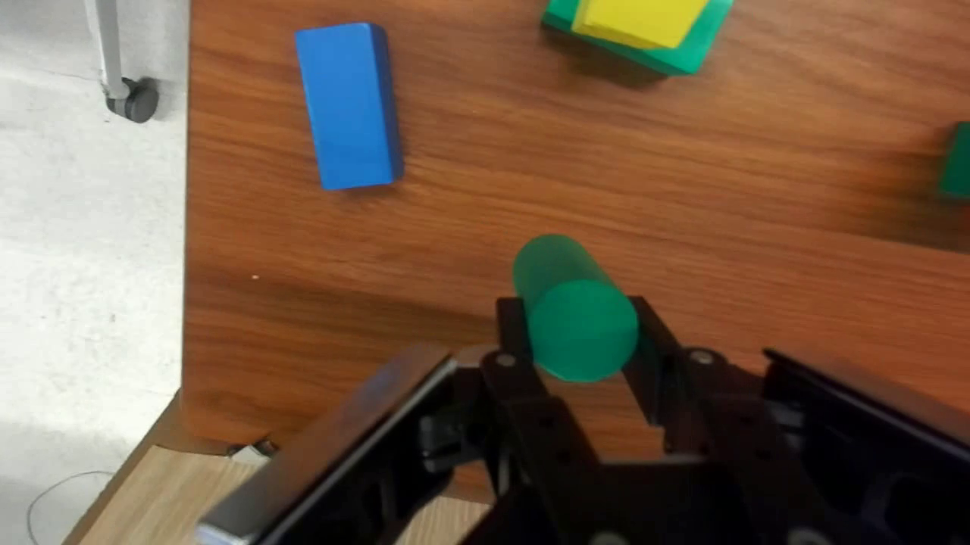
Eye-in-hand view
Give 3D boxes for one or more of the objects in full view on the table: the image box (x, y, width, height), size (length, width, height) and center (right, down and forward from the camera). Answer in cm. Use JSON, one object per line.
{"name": "blue rectangular block", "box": [296, 23, 107, 167], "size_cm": [5.7, 3.0, 3.2], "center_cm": [-5.0, -6.5, 22.0]}

